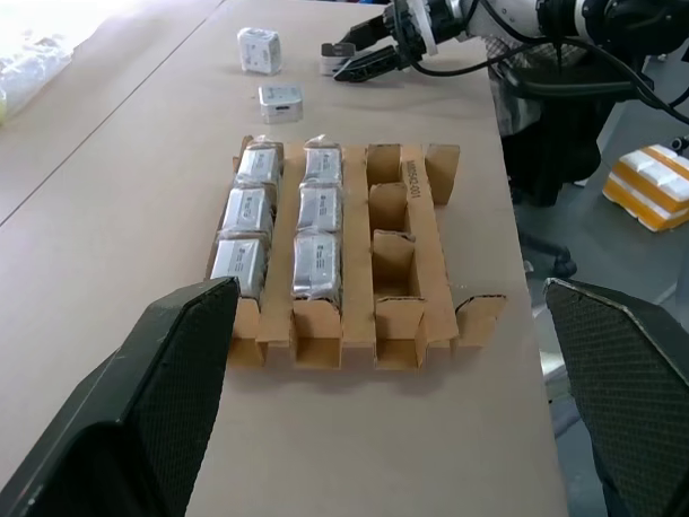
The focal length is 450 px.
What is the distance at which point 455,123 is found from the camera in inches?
16.43

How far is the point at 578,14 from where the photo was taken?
38.3 centimetres

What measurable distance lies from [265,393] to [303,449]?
3.5 cm

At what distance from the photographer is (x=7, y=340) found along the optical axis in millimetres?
240

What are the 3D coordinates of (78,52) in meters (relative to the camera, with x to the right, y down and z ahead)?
(-0.299, -0.232, 0.500)

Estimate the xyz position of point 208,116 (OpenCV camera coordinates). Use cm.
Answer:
(-12.6, -13.2, 41.5)

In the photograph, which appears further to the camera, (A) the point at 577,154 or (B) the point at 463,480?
(A) the point at 577,154

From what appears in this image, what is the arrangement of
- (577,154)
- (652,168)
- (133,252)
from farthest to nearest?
(652,168) > (577,154) > (133,252)

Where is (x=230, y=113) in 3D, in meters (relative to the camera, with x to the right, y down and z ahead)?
(-0.107, -0.137, 0.422)

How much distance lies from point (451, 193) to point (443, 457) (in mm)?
204

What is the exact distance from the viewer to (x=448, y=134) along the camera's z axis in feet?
1.325

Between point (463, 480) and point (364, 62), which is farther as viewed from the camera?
point (364, 62)

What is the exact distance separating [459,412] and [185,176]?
0.263m

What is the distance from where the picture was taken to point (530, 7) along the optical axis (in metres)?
0.406

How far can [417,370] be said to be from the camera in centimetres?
23.4

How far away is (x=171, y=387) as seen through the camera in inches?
2.61

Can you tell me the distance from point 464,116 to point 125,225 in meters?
0.312

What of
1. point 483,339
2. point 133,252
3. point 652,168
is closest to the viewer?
point 483,339

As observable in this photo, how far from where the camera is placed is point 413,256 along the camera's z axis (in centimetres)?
25.6

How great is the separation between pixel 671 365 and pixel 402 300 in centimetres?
16.4

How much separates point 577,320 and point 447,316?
138mm

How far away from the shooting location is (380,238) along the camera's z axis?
0.258 m

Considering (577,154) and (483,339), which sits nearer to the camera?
(483,339)
